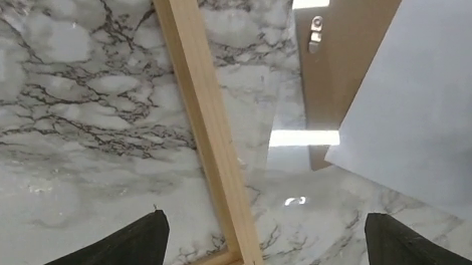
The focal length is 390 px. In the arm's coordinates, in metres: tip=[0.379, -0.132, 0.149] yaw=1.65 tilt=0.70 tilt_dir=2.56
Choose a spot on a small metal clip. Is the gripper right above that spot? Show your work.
Small metal clip: pixel (317, 22)
Spot straight below the gripper: (185, 145)
Offset right in the image ≈ 0.094 m
Offset up in the image ≈ 0.076 m
Image right, in the arm's axes = (cos(yaw), sin(yaw)) = (cos(1.65), sin(1.65)) = (-0.079, 0.997)
Image up, in the arm's axes = (-sin(yaw), cos(yaw)) = (-0.997, -0.079)
Move = offset right × image right + offset up × image up = 0.094 × (-0.079, 0.997) + 0.076 × (-0.997, -0.079) = (-0.083, 0.088) m
Goal = tip + move = (0.379, -0.132) + (-0.083, 0.088) = (0.296, -0.044) m
Distance to move = √((-0.083)² + 0.088²) = 0.121 m
Lined up (within 0.02 m)? 0.121 ≥ 0.02, so no
